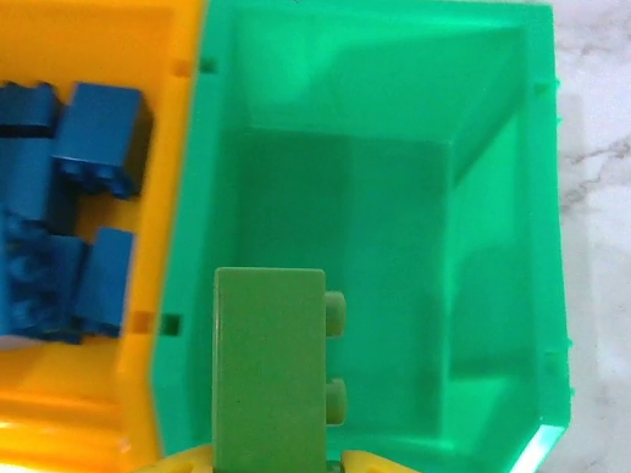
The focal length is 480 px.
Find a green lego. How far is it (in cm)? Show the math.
Position in the image: (269, 372)
Opposite edges: (212, 423), (327, 423)
Size in pixels = 327 − 212 = 115 px
Physical size ≈ 1.9 cm
Distance = focal length × physical size / size in pixels = 480 × 1.9 / 115 = 7.9 cm
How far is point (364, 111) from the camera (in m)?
0.22
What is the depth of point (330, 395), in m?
0.09
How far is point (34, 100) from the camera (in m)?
0.21
